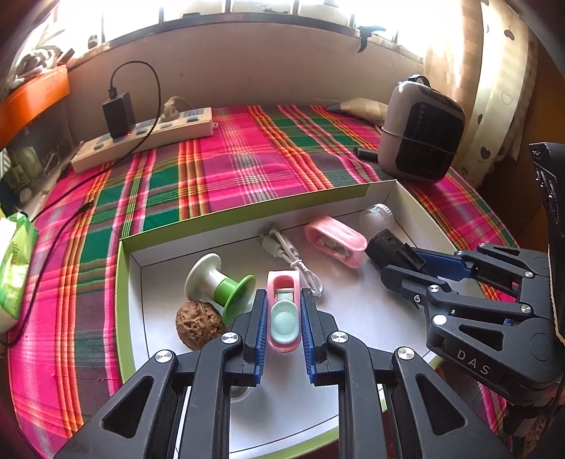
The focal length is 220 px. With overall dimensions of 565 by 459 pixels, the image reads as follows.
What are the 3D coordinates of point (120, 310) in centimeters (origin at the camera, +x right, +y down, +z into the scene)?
(-9.1, 3.9, 9.3)

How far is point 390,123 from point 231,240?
0.223 meters

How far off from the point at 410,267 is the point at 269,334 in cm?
11.0

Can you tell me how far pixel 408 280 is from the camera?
0.129m

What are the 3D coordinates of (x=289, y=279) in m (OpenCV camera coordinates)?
(0.004, 0.021, 0.119)

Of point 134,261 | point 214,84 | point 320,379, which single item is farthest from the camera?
point 214,84

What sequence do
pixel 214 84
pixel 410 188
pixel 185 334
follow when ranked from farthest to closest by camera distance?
pixel 214 84
pixel 410 188
pixel 185 334

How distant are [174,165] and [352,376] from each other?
26.8 cm

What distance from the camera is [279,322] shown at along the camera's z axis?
0.100m

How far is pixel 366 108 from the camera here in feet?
1.219

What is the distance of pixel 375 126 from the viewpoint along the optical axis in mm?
380

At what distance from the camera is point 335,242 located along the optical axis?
15.8cm

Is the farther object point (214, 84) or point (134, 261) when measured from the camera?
point (214, 84)

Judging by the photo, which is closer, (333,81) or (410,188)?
(410,188)

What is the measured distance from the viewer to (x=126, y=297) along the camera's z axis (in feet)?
0.349

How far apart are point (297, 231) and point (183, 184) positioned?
5.19 inches

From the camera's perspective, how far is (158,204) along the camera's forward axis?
0.188m

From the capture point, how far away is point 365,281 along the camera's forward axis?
15.6 cm

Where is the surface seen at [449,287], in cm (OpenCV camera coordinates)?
(10.1, 2.8, 10.1)

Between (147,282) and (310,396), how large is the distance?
135 millimetres

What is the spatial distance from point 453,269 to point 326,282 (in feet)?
0.324

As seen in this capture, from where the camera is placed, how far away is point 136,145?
0.247 metres

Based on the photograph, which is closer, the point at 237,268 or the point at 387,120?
the point at 237,268
